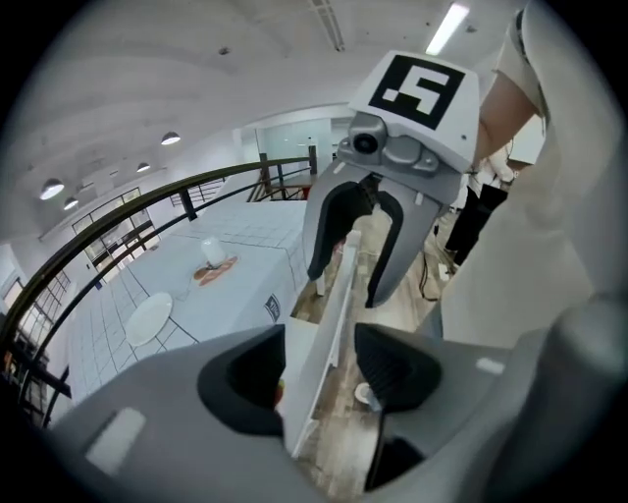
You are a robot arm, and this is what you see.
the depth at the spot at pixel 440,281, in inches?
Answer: 46.2
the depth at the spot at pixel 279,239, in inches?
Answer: 18.2
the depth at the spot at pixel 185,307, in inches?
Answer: 9.6
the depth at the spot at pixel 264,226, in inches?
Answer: 21.8
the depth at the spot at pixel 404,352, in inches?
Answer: 1.5
